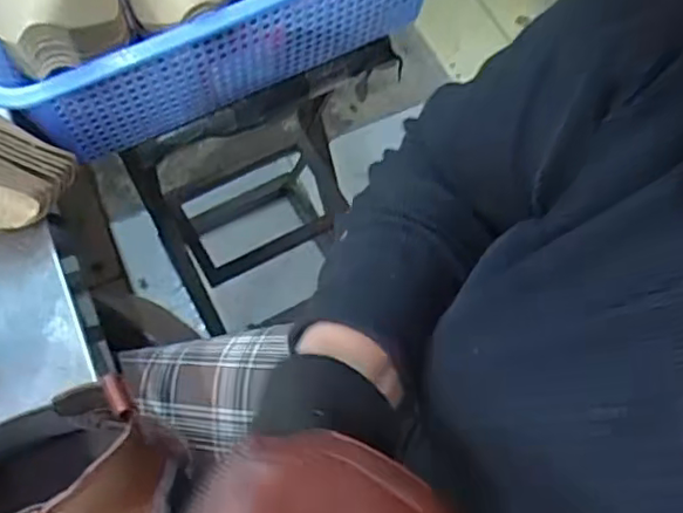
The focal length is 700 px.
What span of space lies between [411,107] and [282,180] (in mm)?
369

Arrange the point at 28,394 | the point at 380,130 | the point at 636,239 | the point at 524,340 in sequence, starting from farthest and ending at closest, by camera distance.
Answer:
the point at 380,130
the point at 28,394
the point at 524,340
the point at 636,239

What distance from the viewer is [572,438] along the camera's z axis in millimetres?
221

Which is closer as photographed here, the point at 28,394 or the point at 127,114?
the point at 28,394

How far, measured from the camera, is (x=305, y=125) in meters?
1.052

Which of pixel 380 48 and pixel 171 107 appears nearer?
pixel 171 107

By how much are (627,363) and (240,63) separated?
0.500 meters

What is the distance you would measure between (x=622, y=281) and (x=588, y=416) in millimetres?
42

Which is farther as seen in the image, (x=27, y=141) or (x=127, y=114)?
(x=127, y=114)

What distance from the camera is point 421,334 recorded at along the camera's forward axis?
0.957 feet

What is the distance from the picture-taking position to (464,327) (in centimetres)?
27.6

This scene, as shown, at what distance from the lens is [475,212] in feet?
1.060

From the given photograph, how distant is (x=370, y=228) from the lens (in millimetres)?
324

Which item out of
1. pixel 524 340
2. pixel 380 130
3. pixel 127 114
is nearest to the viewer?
pixel 524 340

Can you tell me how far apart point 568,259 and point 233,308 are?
1.154 meters

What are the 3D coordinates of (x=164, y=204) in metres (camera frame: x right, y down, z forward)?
(-0.267, -0.075, 1.037)

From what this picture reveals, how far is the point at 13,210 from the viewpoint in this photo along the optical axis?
0.512 metres

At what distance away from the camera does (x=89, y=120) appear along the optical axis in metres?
0.597

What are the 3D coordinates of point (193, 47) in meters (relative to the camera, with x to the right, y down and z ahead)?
(-0.120, -0.164, 0.567)

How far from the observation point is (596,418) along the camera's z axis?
0.214 m

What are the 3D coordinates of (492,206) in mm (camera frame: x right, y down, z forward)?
(65, -20, 318)

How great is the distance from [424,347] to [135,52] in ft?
1.227
